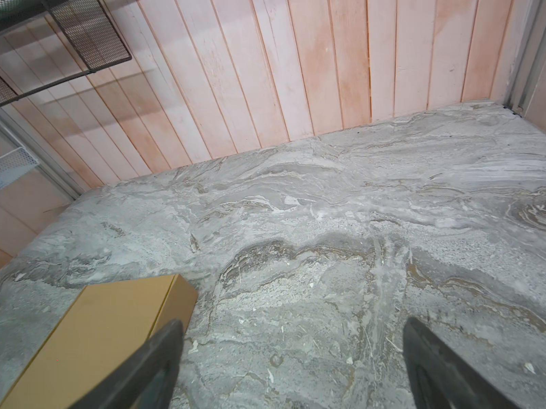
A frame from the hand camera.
Question: If we only count the gripper's forward direction, how far is the box @ (x=117, y=313) from the fingertips?
Answer: 0.126 m.

Question: Is the box @ (x=117, y=313) sitting left or right of the fingertips?
Answer: Left.

